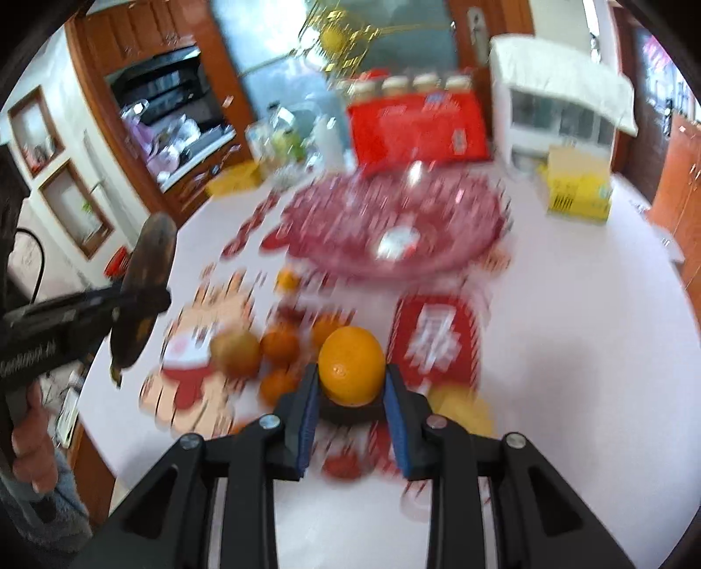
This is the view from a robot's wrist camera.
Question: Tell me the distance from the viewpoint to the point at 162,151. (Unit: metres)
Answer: About 1.067m.

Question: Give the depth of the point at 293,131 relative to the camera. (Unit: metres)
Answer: About 0.572m.

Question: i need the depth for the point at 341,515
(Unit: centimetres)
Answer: About 17.9cm.

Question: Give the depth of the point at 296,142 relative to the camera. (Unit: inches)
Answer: About 23.4in.

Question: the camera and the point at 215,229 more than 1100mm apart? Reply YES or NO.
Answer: NO.

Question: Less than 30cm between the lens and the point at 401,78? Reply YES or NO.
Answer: NO.

